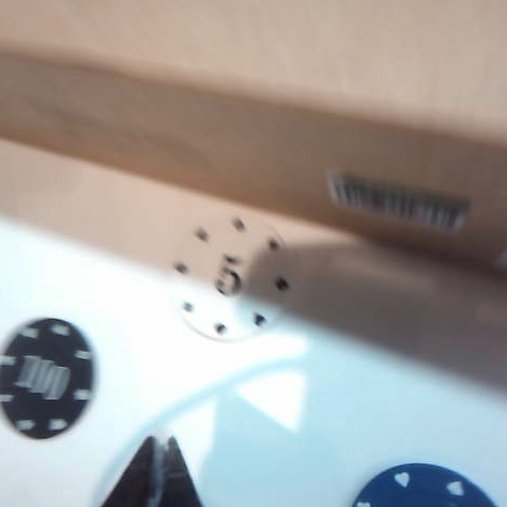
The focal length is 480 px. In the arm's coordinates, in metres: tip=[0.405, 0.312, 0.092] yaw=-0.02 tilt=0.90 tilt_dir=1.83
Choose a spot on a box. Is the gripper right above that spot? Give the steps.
Box: at (379, 117)
Spot straight below the gripper: (230, 427)
Error right in the image ≈ 0.044 m
Error up in the image ≈ 0.050 m
Image right, in the arm's axes = (cos(yaw), sin(yaw)) = (cos(-0.02), sin(-0.02)) = (1.000, -0.020)
Image up, in the arm's axes = (-sin(yaw), cos(yaw)) = (0.020, 1.000)
Move = error right × image right + error up × image up = 0.044 × (1.000, -0.020) + 0.050 × (0.020, 1.000) = (0.045, 0.049) m
New position = tip + move = (0.405, 0.312) + (0.045, 0.049) = (0.450, 0.361) m
Length of the move = √(0.045² + 0.049²) = 0.067 m
Lined up (within 0.02 m)? 0.067 ≥ 0.02, so no
